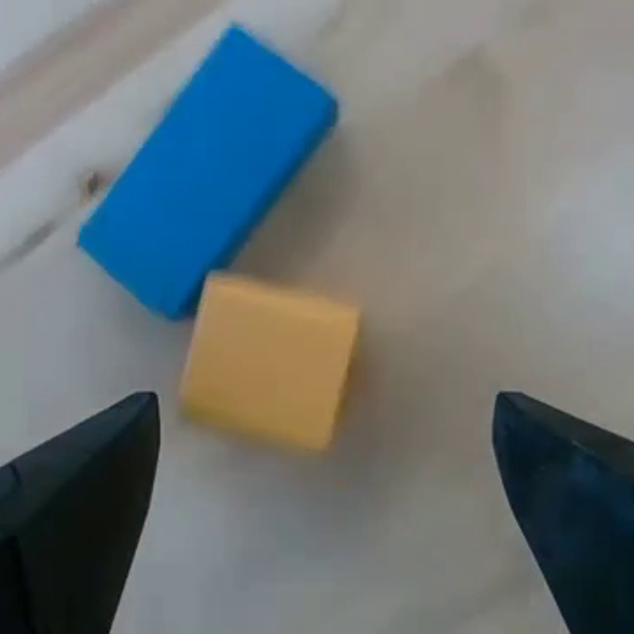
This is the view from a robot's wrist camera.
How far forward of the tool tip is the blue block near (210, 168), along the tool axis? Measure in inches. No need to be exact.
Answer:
1 in forward.
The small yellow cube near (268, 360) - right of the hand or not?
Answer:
no
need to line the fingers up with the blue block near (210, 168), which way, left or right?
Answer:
Left.
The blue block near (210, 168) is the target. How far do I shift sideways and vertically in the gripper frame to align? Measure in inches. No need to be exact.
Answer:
1 in left and 2 in up.
